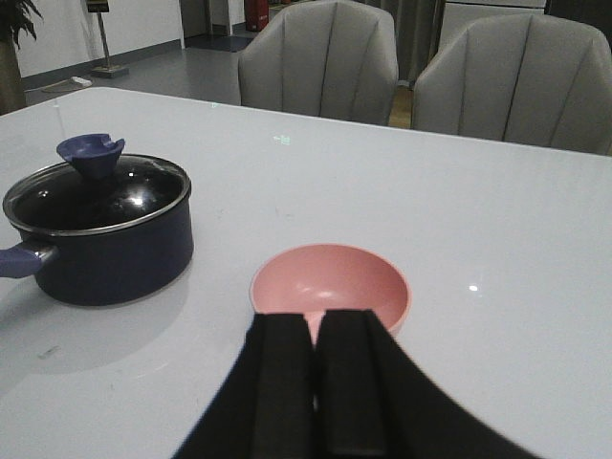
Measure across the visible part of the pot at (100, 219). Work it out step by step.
Actual size ~ 16.8 cm
Edges: (96, 134), (96, 304)
Size in the image = 304 - 134 = 170 px
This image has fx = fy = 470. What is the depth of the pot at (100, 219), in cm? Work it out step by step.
Distance = focal length * actual size / size in the image = 470 * 16.8 / 170 = 46.4 cm
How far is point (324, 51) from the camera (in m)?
1.379
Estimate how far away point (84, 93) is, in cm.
107.4
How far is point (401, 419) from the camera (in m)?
0.074
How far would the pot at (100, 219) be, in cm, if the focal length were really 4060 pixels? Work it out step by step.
Distance = focal length * actual size / size in the image = 4060 * 16.8 / 170 = 401.2 cm
